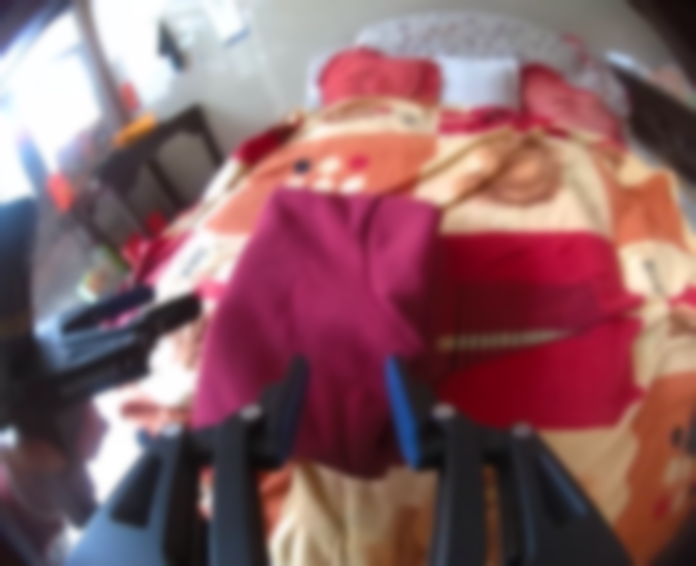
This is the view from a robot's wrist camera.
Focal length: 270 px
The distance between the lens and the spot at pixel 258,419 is 7.0 cm.
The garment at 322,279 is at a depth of 20.4 cm.
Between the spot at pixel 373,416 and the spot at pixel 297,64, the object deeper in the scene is the spot at pixel 297,64.
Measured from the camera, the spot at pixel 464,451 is 5.8 cm away.
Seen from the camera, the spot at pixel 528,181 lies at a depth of 25.9 cm.
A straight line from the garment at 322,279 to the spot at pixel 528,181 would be 28.2 cm long.
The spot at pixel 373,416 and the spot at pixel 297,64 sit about 157.3 cm from each other.
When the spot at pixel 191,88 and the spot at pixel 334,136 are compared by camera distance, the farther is the spot at pixel 191,88.
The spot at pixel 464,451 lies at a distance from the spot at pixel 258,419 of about 5.9 cm.
